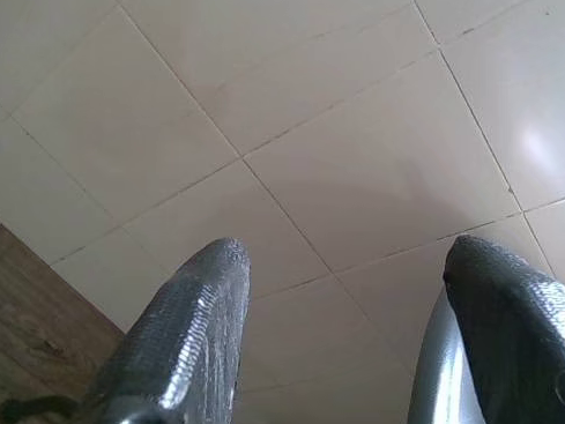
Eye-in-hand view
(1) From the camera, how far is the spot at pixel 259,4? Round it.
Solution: 43 centimetres
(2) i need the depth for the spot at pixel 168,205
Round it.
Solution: 62 centimetres
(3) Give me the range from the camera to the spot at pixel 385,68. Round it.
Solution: 42 centimetres
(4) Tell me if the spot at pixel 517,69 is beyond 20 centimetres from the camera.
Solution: yes
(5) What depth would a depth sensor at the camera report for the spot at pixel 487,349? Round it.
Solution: 8 centimetres
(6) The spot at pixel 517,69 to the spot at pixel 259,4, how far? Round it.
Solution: 23 centimetres
